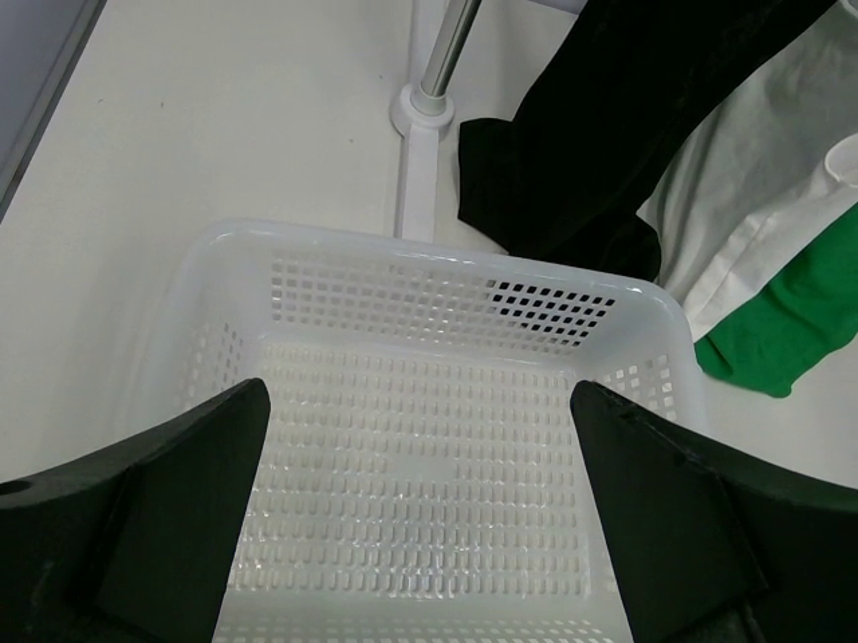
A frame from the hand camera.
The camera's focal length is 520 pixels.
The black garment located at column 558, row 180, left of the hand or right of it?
Right
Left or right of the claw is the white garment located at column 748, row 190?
Right
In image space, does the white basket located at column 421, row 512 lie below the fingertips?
Yes
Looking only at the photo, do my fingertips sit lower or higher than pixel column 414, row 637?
Higher
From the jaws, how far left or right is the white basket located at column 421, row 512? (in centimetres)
Left: 0.5 cm
